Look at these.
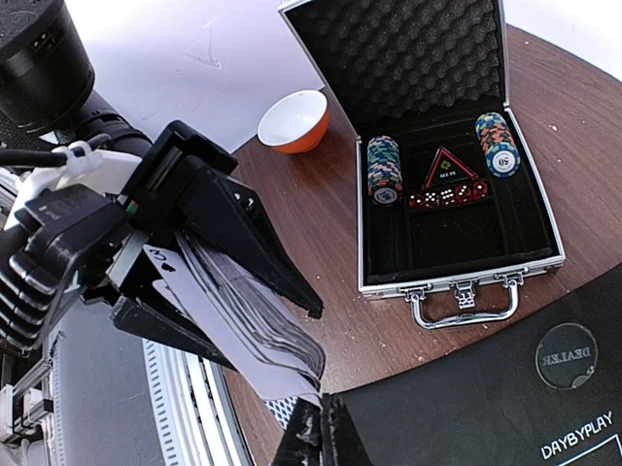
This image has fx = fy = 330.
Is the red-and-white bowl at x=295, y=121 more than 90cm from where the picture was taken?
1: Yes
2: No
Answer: 2
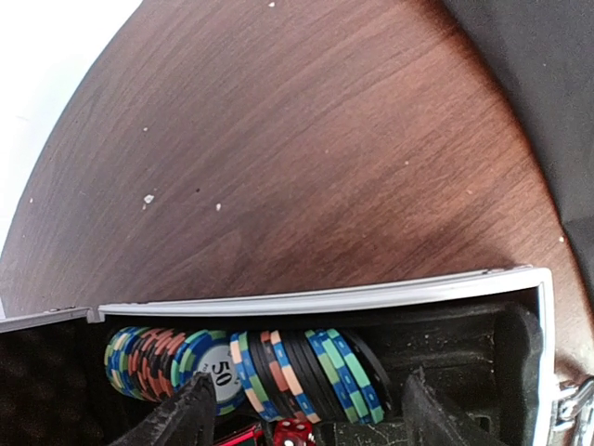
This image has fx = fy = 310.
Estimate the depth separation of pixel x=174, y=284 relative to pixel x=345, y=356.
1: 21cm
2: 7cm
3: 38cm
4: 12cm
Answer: 2
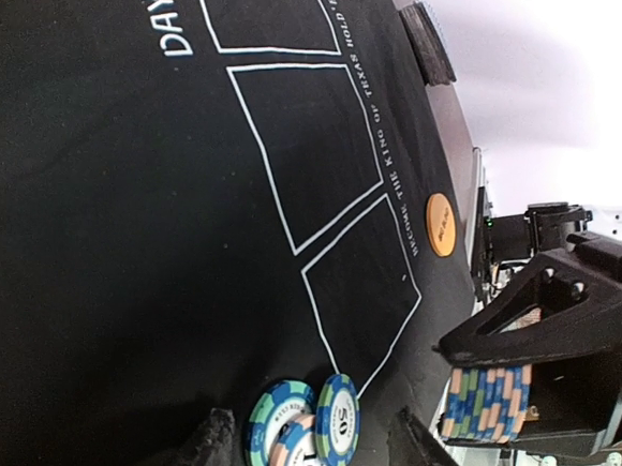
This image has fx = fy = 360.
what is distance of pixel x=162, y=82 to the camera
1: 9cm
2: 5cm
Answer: 1
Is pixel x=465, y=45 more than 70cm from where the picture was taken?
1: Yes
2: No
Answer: 2
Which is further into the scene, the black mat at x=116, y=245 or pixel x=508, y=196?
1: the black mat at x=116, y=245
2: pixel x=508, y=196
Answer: 2
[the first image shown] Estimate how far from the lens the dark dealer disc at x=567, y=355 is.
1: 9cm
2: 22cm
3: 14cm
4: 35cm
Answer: 2
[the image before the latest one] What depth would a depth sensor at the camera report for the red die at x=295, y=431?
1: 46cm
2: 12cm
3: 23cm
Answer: 2
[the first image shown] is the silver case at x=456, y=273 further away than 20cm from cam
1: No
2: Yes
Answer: 2
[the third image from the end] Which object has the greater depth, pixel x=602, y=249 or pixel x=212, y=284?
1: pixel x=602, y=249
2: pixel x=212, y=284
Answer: 1
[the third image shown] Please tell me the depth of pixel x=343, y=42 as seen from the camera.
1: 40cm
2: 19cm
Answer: 2
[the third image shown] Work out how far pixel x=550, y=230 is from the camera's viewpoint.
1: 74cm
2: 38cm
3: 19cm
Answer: 2
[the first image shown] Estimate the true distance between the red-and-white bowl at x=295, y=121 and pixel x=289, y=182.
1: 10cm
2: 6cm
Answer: 1
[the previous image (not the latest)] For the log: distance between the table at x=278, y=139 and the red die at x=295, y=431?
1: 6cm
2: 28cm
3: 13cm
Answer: 3
